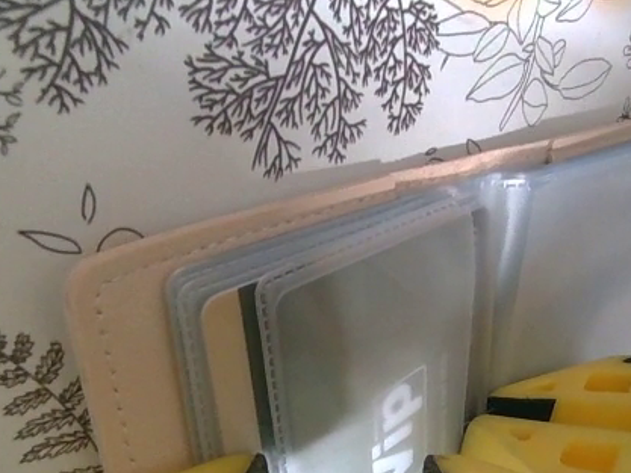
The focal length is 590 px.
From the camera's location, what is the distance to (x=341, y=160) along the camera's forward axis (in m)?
0.10

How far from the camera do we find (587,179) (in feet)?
0.42

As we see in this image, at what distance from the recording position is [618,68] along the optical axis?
14.3 centimetres

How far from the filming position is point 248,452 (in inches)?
3.58

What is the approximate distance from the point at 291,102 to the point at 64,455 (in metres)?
0.06

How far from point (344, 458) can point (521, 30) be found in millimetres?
91

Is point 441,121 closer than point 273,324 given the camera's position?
No

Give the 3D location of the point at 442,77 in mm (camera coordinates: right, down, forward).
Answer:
(24, -30, 110)

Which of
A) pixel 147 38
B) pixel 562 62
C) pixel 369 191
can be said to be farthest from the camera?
pixel 562 62

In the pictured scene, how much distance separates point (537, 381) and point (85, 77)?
114mm

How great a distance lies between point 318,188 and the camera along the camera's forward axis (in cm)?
10.0

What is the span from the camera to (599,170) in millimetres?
130

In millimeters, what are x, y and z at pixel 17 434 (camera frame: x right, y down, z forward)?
(-41, 27, 80)

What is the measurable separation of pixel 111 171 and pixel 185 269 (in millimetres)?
17

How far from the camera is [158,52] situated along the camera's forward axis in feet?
0.26

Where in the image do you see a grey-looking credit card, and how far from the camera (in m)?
[374,401], 0.107 m

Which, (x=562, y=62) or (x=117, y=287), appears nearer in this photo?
(x=117, y=287)

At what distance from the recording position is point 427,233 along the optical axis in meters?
0.11
